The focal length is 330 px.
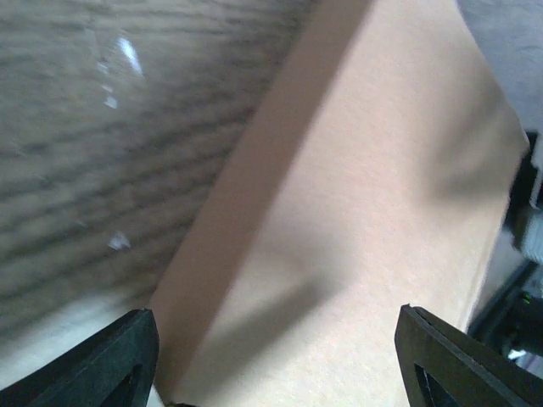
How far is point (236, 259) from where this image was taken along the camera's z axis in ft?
0.313

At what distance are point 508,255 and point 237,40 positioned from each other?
1.302 feet

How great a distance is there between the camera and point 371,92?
11.4cm

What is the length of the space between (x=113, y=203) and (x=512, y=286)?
0.449m

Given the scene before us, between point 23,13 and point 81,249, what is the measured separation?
0.233 feet

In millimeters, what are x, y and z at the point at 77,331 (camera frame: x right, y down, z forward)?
(-66, 42, 111)

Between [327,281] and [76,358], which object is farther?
[327,281]

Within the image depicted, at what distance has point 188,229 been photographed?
0.132m

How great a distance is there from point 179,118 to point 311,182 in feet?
0.190

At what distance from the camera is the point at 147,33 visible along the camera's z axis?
0.114 metres

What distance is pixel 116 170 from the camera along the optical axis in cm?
11.3

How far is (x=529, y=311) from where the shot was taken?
14.31 inches

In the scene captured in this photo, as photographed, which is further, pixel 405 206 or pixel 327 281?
pixel 405 206

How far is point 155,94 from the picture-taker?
0.388 feet

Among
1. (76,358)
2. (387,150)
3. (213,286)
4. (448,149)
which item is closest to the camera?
(76,358)

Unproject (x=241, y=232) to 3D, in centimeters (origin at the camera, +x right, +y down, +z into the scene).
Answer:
(-1.0, 0.8, 10.1)

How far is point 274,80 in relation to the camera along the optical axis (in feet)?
0.479

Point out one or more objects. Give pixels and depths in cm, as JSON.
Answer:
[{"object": "paper box", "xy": [356, 212], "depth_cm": 11.6}]
